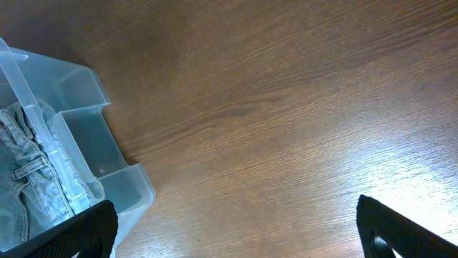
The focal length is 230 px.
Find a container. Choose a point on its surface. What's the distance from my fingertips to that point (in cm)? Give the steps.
Where the fingertips would meet: pixel (226, 213), depth ≈ 9.5 cm
Container: pixel (45, 78), depth ≈ 32.5 cm
Forward = object depth − fingertip depth = 32.5 − 9.5 = 23.0 cm
Right of the fingertips ≈ -25.6 cm
Down from the fingertips ≈ -10.5 cm
Distance = √(forward² + right² + down²) = √(23.0² + (-25.6)² + (-10.5)²) = 36.0 cm
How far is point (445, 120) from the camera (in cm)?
27.6
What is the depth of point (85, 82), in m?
0.360
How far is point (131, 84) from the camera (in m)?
0.352
